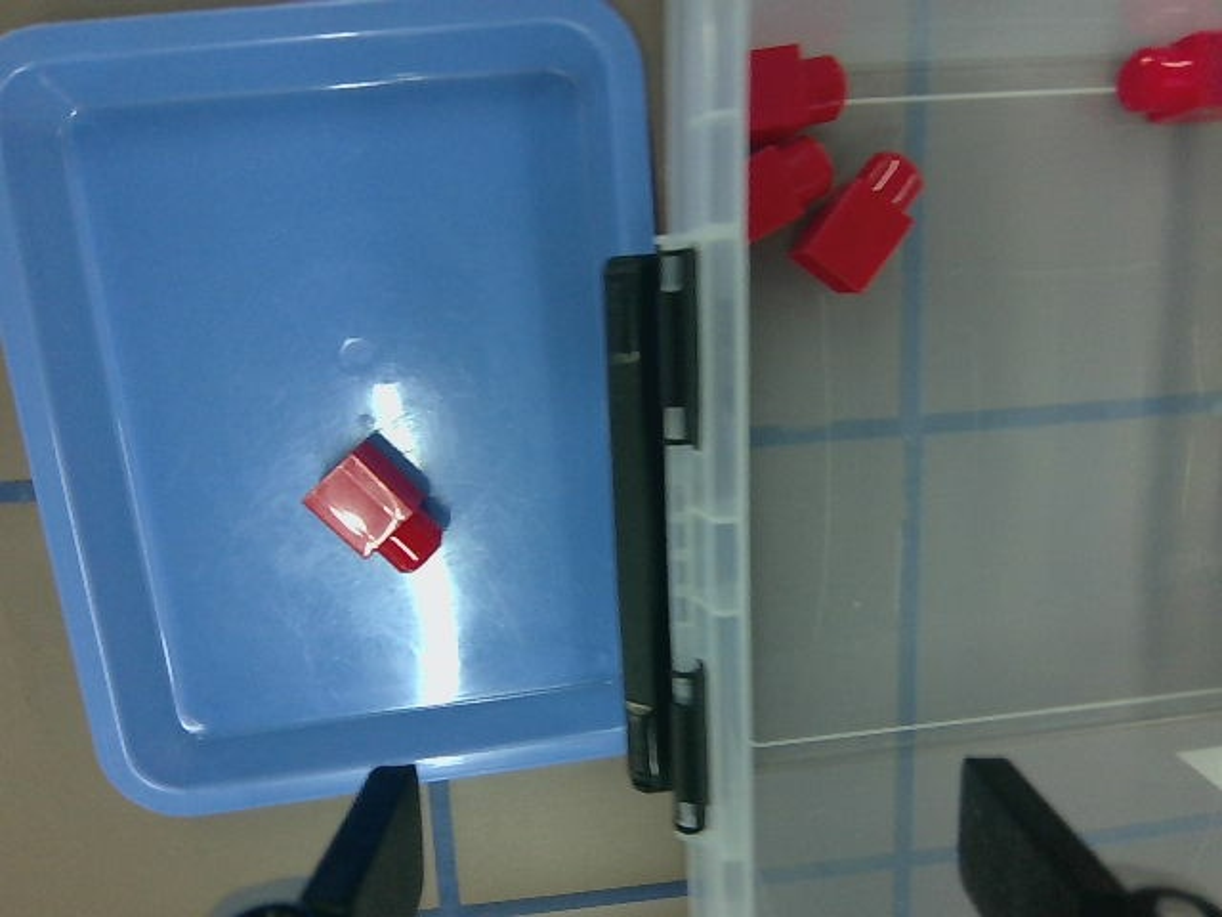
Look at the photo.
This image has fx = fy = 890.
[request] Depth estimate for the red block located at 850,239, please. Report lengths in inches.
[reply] 14.4
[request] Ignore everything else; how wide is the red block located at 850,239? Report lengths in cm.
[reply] 3.3
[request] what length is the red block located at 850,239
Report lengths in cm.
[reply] 5.8
